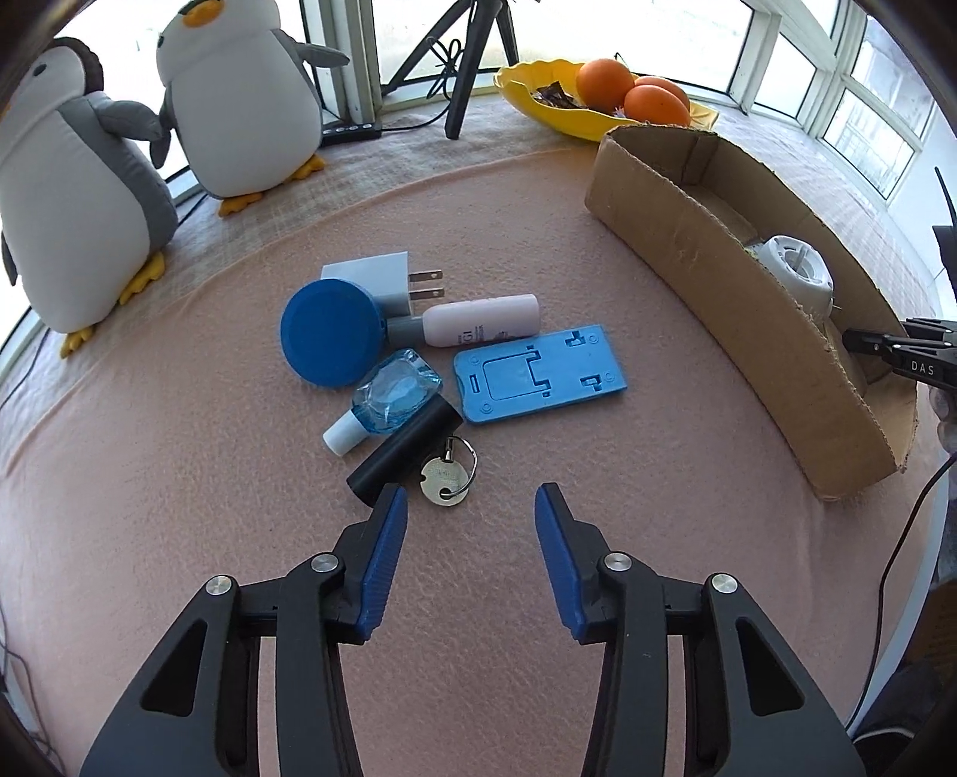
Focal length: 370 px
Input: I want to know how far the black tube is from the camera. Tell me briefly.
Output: Its depth is about 139 millimetres.
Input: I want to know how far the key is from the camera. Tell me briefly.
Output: Its depth is about 146 millimetres.
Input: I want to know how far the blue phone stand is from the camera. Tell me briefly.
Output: Its depth is about 165 millimetres.
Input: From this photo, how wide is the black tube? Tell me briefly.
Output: Approximately 17 millimetres.
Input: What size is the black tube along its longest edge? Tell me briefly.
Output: Looks like 51 millimetres.
